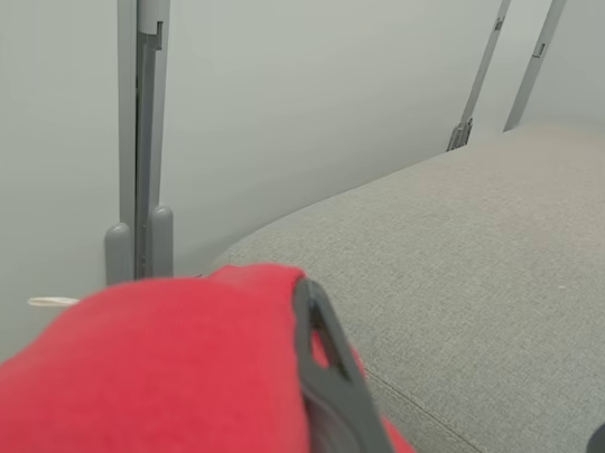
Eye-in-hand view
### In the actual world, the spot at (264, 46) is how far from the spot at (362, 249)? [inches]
15.9in

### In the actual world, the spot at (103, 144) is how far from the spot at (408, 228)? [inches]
14.9in

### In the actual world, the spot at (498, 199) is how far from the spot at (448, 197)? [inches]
2.5in

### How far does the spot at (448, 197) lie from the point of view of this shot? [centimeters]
69.1cm

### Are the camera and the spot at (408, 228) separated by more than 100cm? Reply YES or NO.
NO

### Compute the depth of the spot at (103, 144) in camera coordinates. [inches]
26.4in

